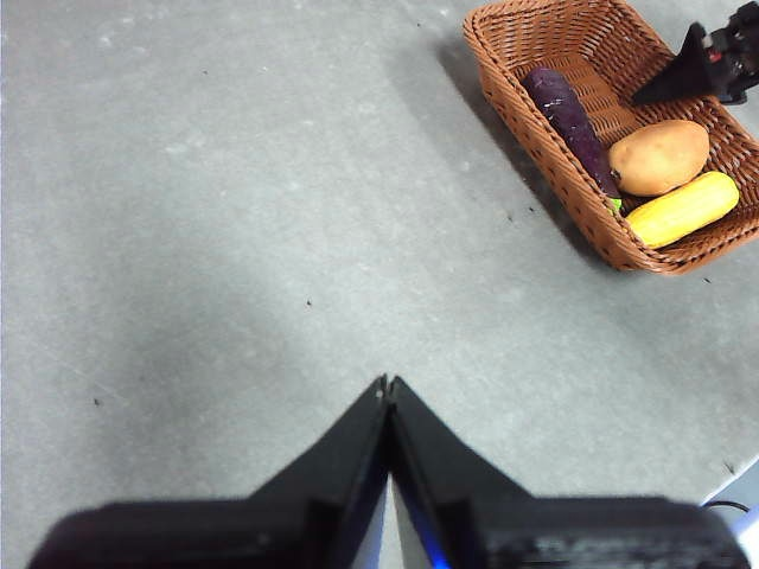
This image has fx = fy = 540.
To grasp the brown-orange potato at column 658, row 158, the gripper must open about 0.057 meters.
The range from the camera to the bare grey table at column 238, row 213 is 0.415 meters.
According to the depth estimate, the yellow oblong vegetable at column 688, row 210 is 0.422 meters from the camera.
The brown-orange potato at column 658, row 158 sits 0.431 meters from the camera.
